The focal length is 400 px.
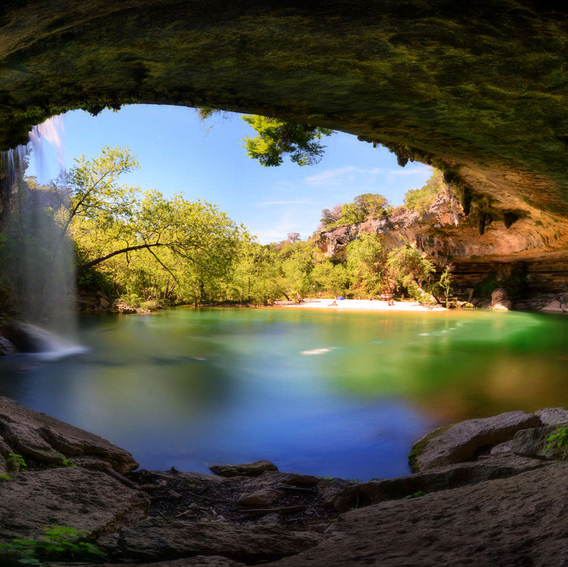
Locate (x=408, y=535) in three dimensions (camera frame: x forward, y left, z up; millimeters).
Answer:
(2055, -644, -1302)

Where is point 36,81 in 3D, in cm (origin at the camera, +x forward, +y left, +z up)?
(422, 263, 215)

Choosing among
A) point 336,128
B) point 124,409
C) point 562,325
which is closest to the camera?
point 336,128

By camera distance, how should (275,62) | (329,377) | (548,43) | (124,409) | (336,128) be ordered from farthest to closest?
(329,377), (124,409), (336,128), (275,62), (548,43)

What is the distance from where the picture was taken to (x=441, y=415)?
265 inches

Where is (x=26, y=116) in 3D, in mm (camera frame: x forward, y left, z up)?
(5281, 3418, 2216)

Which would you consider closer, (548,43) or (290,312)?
(548,43)

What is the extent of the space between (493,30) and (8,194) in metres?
16.9

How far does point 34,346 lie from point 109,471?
10386mm

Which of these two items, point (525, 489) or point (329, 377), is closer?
point (525, 489)

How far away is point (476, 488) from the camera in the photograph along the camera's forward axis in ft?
8.86

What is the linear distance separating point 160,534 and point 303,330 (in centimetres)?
1724

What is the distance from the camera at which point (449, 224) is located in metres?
24.3

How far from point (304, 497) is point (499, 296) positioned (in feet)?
104

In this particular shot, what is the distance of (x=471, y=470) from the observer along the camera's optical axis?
3.27 metres

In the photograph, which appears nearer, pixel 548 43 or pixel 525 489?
pixel 525 489

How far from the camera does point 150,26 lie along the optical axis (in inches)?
130

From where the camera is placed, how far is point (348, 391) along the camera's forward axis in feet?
28.6

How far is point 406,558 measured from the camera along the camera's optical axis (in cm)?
171

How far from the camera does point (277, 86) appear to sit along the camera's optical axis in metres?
4.50

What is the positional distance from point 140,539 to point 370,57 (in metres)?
4.07

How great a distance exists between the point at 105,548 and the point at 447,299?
3367cm

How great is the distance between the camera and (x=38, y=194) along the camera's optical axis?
1789 centimetres
